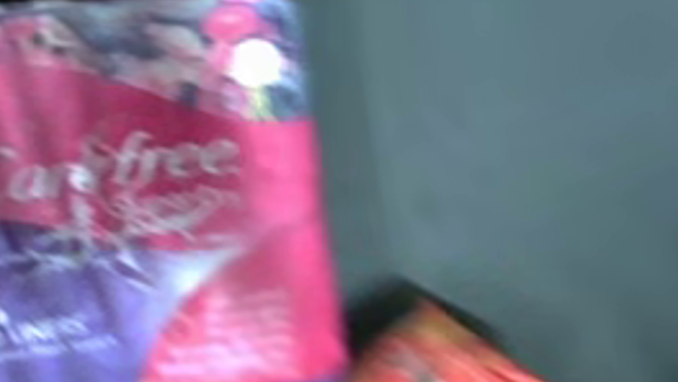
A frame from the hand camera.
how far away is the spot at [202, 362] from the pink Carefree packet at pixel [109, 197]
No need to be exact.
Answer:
5cm.
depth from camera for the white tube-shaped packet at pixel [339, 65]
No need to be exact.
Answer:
No white tube-shaped packet visible.
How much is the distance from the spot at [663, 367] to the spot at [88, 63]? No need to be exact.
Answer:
23cm.
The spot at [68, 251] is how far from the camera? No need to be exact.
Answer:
22cm.
